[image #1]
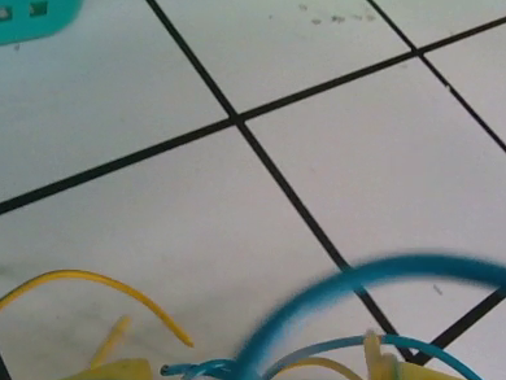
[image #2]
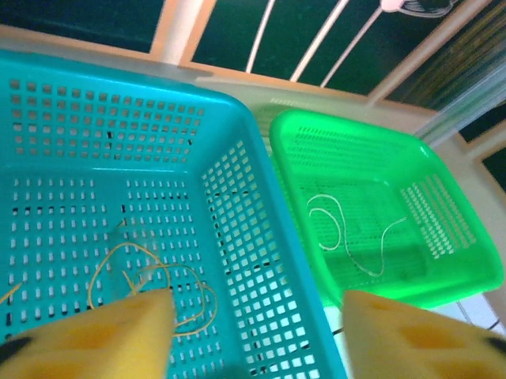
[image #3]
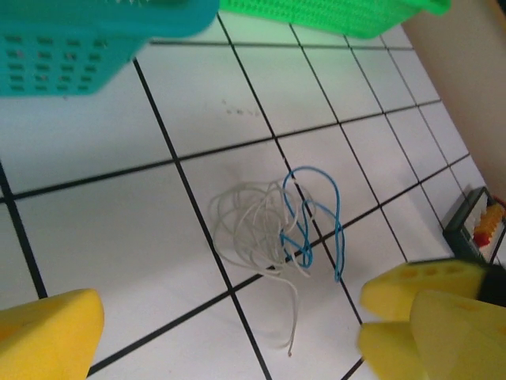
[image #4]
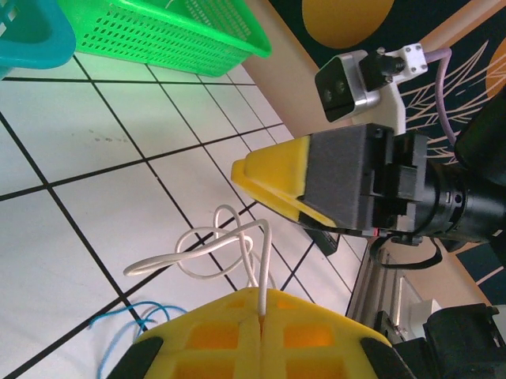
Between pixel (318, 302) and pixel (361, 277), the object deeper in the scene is pixel (361, 277).
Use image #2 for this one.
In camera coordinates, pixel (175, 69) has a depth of 32.8 cm.
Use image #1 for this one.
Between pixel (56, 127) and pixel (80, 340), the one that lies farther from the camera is pixel (56, 127).
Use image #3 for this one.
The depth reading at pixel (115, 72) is 17.8 cm.
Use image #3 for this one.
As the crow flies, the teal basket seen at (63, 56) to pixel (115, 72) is 3.6 cm.
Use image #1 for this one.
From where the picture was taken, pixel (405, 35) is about 23.5 cm away.
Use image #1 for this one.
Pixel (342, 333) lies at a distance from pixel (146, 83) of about 10.8 cm.
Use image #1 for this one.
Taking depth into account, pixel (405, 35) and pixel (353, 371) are 15.7 cm apart.
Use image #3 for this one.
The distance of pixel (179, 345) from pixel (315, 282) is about 11.9 cm.
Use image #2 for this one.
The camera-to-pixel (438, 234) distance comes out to 53.2 cm.
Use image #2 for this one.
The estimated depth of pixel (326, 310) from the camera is 38.4 cm.
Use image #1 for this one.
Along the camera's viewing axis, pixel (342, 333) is 15.2 cm out.
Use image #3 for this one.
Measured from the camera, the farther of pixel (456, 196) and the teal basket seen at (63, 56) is pixel (456, 196).
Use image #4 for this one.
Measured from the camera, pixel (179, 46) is 38.1 cm away.
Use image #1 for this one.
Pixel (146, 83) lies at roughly 18.2 cm from the camera.
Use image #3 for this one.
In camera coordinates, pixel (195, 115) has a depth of 24.7 cm.
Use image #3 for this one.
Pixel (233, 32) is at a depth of 30.3 cm.
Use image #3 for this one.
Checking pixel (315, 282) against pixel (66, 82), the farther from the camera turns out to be pixel (315, 282).
